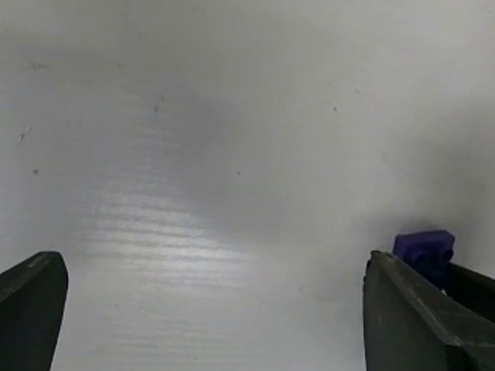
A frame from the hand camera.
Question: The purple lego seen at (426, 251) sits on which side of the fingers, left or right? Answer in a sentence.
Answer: In this image, the purple lego seen at (426, 251) sits on the gripper's right.

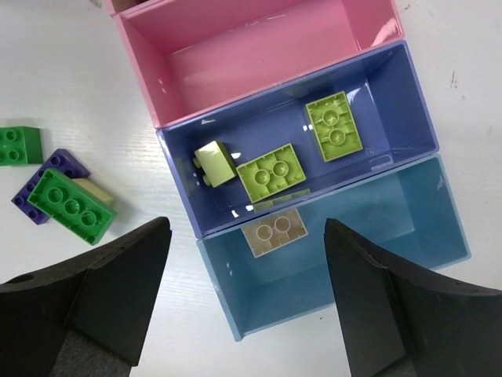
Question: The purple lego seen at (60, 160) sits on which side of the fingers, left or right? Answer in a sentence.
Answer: In this image, the purple lego seen at (60, 160) sits on the gripper's left.

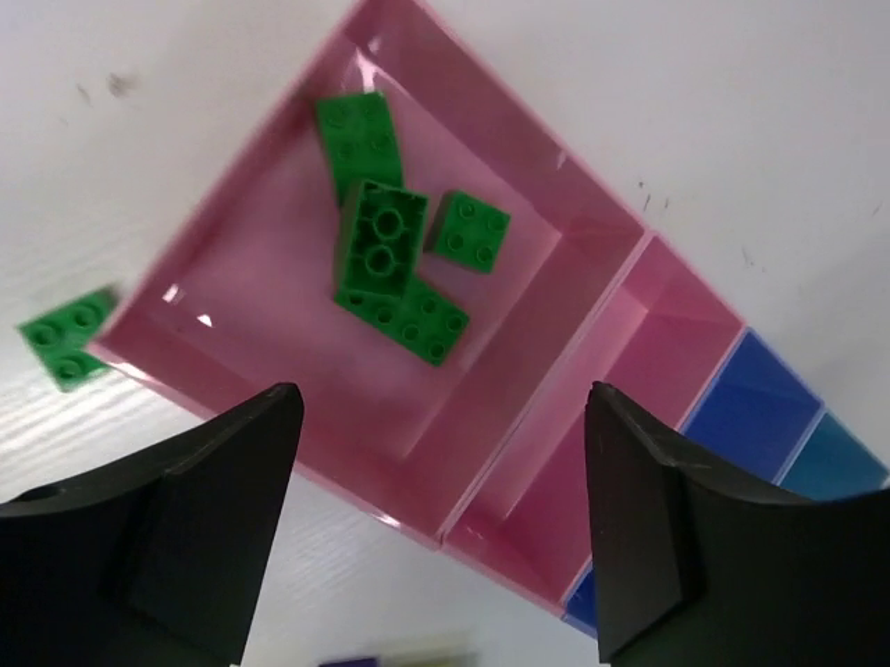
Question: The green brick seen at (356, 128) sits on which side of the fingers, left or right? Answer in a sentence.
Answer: In this image, the green brick seen at (356, 128) sits on the gripper's left.

